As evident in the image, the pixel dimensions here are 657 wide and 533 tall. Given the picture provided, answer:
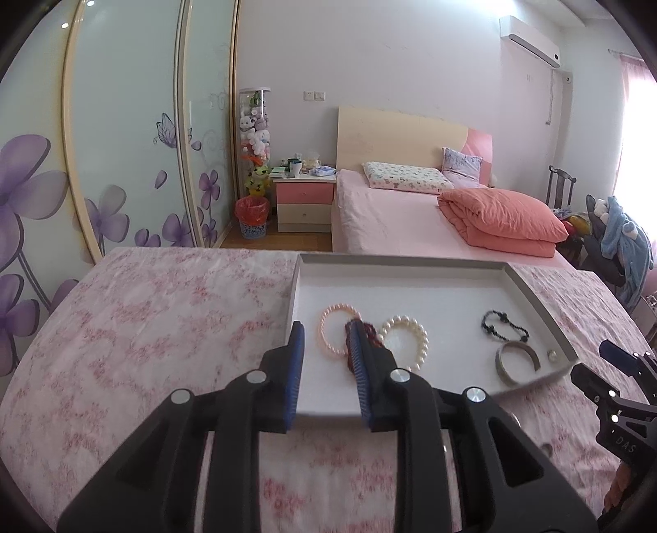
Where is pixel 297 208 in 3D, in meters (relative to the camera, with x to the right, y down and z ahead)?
(-0.235, -0.460, 1.931)

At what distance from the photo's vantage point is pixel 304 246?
1884 millimetres

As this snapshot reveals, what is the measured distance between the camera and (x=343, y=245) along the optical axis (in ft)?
4.139

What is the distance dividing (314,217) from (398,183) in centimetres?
70.4

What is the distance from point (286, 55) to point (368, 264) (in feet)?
7.044

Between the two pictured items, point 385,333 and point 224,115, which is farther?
point 224,115

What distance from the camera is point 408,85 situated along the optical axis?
166.6 cm

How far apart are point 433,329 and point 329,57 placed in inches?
87.05

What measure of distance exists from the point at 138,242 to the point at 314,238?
1.313 m

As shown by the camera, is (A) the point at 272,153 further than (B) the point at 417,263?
Yes

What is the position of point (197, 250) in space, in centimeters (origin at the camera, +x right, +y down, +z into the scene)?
(-21.9, -2.9, 38.5)

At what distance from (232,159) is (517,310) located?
2232mm

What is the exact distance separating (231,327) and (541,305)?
39.9 cm

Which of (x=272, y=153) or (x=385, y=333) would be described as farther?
(x=272, y=153)

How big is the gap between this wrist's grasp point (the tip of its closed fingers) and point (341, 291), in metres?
0.184

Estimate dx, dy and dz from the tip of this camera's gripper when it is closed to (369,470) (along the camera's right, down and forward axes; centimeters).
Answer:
(3.2, 11.7, 1.2)

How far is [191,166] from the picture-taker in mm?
1280

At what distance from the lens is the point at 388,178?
5.421 feet

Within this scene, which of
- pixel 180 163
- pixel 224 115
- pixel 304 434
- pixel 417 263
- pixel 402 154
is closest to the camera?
pixel 304 434

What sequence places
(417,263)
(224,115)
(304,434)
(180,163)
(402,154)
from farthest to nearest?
(402,154), (224,115), (180,163), (417,263), (304,434)

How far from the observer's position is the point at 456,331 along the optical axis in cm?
26.0

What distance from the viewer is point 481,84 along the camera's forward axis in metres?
1.570

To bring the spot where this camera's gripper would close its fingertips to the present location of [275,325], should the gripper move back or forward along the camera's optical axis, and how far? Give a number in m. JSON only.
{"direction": "forward", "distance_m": 0.135}

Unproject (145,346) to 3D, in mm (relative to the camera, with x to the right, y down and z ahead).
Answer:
(-202, 88, 216)

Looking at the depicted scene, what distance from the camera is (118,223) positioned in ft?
2.439

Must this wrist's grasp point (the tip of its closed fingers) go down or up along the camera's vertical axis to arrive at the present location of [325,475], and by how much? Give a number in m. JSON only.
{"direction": "down", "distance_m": 0.118}

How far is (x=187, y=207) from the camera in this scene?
1.331 metres
